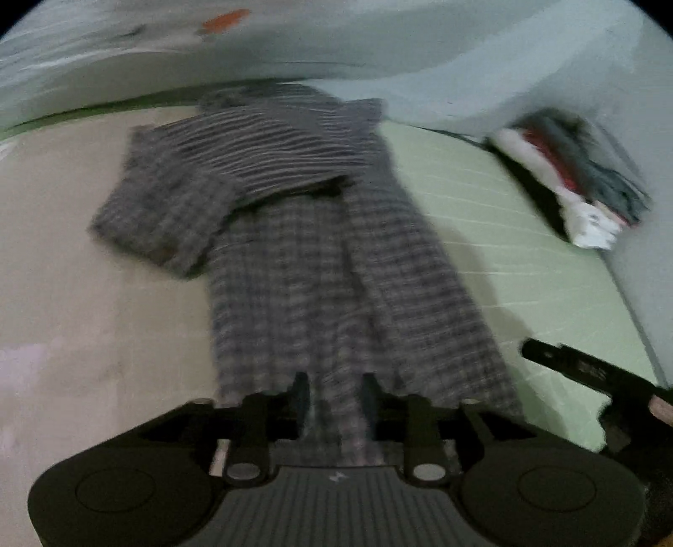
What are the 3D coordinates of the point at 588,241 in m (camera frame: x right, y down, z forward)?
(0.518, -0.130, 0.486)

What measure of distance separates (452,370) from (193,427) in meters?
0.221

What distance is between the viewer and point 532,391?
0.951ft

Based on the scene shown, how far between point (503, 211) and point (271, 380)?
1.574 feet

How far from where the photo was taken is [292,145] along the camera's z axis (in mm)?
315

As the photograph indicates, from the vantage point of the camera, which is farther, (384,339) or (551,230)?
(551,230)

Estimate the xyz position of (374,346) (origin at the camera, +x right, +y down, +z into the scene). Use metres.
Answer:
(0.028, 0.031, 0.232)

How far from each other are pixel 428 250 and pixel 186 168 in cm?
25.1

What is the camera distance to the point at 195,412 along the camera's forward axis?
86 millimetres

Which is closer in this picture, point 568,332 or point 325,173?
point 325,173

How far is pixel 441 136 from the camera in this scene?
559 mm

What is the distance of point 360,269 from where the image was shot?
26.8 cm

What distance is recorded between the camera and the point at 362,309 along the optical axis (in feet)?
0.827

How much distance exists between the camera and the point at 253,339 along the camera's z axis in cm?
21.4

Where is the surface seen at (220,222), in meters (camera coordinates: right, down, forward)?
(-0.100, -0.071, 0.254)

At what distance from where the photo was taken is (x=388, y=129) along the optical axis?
1.623 ft

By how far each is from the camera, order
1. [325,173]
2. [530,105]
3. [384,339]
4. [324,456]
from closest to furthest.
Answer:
[324,456] → [384,339] → [325,173] → [530,105]

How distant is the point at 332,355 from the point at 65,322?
0.220m

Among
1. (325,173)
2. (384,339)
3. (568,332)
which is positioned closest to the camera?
(384,339)

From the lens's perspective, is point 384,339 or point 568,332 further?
point 568,332

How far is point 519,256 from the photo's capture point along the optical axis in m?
0.416

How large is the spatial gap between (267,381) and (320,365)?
0.124 feet

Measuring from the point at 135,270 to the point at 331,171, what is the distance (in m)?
0.209
